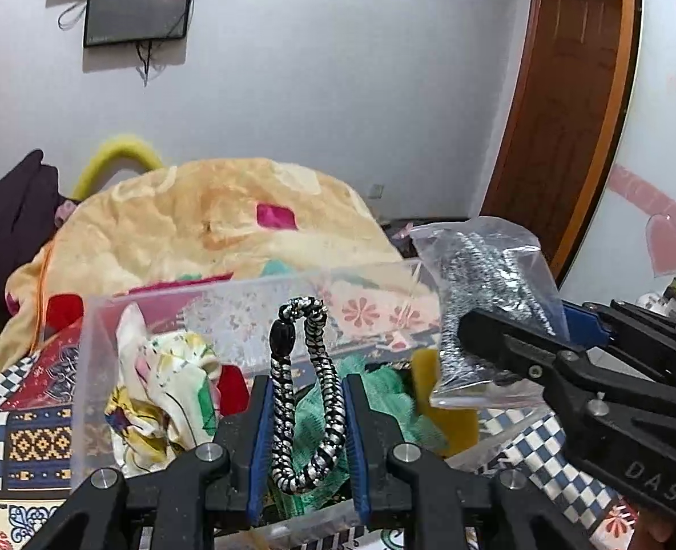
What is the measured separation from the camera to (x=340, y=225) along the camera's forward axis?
0.770 m

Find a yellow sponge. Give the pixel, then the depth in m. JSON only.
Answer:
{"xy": [426, 371], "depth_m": 0.192}

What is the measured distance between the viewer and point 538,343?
0.110 metres

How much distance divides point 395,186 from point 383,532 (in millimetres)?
1931

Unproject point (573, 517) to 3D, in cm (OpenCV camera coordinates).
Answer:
(18.7, 17.8, 17.4)

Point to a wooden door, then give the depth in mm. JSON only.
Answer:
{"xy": [566, 99], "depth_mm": 1520}

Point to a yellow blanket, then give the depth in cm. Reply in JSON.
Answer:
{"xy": [218, 219], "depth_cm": 65.0}

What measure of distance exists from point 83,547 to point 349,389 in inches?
3.47

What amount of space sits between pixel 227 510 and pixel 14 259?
724 mm

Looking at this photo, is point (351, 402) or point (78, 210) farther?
point (78, 210)

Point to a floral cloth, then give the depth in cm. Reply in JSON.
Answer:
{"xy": [161, 385], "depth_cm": 10.8}

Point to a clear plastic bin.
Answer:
[252, 300]

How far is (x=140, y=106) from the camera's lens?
111.4 cm

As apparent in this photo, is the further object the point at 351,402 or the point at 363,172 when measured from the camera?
the point at 363,172

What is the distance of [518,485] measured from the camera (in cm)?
6.1

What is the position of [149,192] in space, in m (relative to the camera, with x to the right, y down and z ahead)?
(-0.384, -0.175, 0.635)

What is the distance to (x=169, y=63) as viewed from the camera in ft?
3.526

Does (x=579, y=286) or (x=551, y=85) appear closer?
(x=579, y=286)

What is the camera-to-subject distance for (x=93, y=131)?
105.9cm

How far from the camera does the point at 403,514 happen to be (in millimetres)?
62

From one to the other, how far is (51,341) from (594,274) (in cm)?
152.8

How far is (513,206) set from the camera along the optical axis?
80.31 inches
